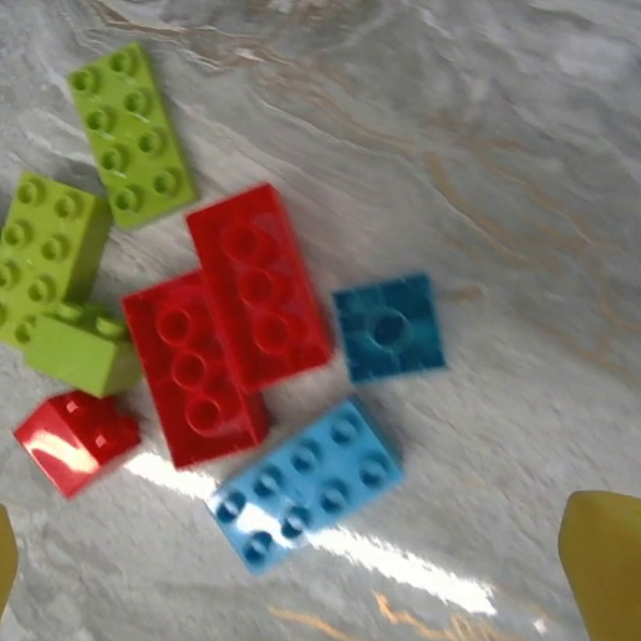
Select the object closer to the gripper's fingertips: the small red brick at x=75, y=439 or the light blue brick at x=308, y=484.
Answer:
the light blue brick
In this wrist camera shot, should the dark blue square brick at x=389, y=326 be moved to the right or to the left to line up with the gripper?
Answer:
left
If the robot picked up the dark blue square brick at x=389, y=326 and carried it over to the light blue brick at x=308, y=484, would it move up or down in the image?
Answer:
down
